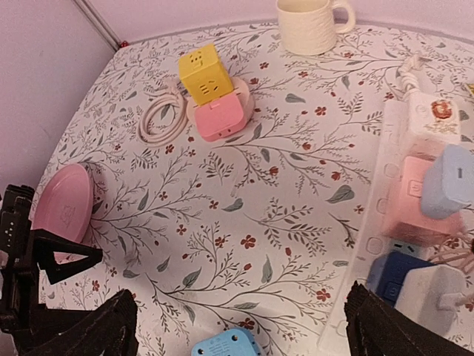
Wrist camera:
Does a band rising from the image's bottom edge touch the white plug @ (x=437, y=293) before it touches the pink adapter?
yes
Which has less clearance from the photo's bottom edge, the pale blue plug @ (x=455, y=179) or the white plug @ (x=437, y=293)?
the white plug
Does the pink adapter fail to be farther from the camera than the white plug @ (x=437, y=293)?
no
